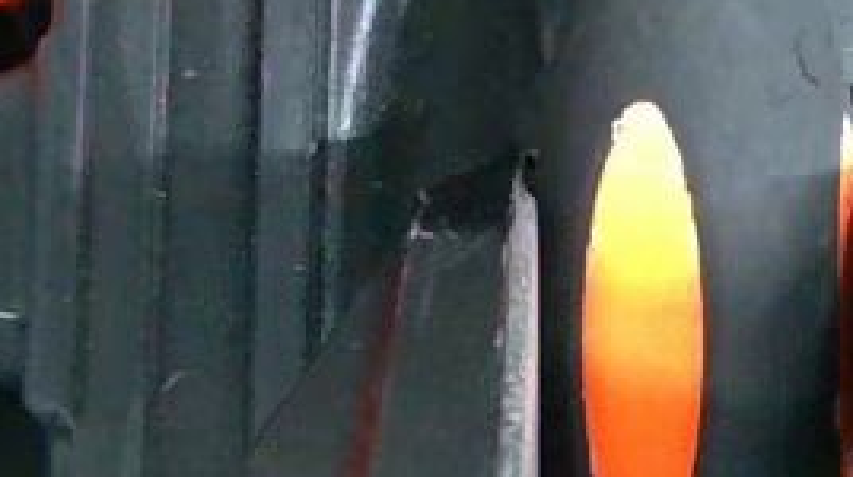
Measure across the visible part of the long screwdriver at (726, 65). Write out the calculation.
True size ≈ 2.0 cm
Endpoints: (552, 65), (838, 65)
Apparent size = 838 - 552 = 286 px
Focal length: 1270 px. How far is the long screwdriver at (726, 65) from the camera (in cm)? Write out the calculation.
Depth = focal length · true size / apparent size = 1270 · 2.0 / 286 = 8.9 cm
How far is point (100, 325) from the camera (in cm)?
8.8
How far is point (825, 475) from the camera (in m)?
0.084
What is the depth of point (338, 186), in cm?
9.2
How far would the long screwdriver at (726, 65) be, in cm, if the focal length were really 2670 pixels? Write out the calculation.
Depth = focal length · true size / apparent size = 2670 · 2.0 / 286 = 18.7 cm
